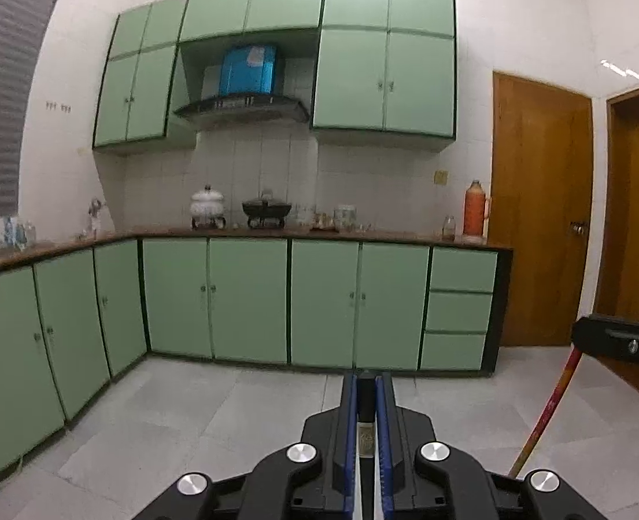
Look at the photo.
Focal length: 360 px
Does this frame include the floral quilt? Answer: No
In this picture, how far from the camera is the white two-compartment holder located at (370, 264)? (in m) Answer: There isn't a white two-compartment holder in this view.
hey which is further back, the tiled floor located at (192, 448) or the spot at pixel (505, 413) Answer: The spot at pixel (505, 413)
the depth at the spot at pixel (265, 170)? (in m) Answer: Approx. 2.32 m
